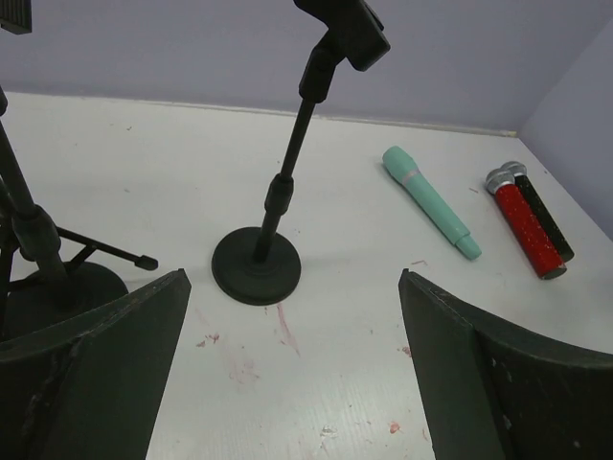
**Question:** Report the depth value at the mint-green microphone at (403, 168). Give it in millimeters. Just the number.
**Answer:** 637

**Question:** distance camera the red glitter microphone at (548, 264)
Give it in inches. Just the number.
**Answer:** 23.3

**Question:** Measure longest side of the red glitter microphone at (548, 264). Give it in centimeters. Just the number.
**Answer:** 22.3

